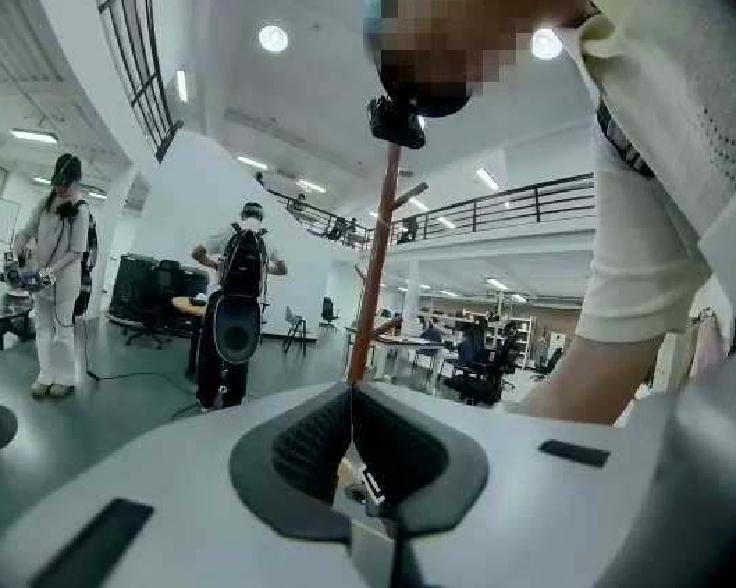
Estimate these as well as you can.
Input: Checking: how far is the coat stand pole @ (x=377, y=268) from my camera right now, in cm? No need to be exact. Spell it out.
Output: forty-five centimetres
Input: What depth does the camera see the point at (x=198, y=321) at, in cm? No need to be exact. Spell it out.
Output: one hundred ninety-four centimetres
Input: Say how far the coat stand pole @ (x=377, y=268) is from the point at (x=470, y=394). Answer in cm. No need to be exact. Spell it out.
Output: two hundred thirty-one centimetres
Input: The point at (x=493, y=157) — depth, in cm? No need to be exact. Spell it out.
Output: four hundred seventy-six centimetres
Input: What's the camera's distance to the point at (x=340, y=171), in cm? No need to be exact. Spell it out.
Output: eight hundred eighteen centimetres
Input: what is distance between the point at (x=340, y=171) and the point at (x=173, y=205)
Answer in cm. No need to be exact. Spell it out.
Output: six hundred eighty-seven centimetres
